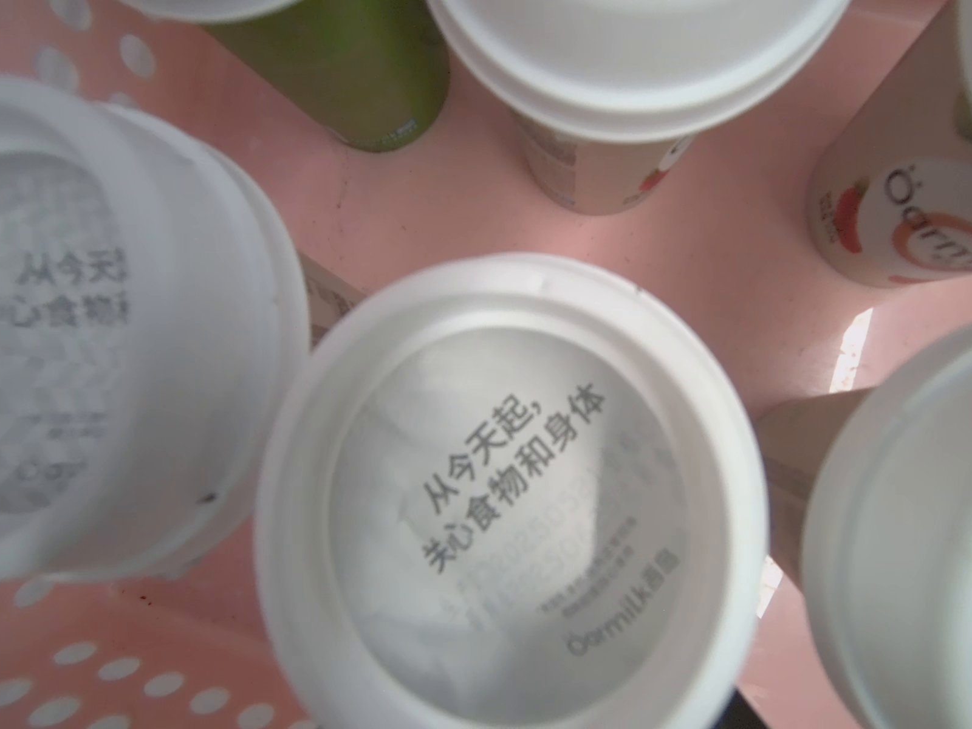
Measured from the fingertips in the gripper frame, the yogurt cup at [938, 195] lies 8.5 cm to the right, 8.3 cm up and 2.7 cm forward.
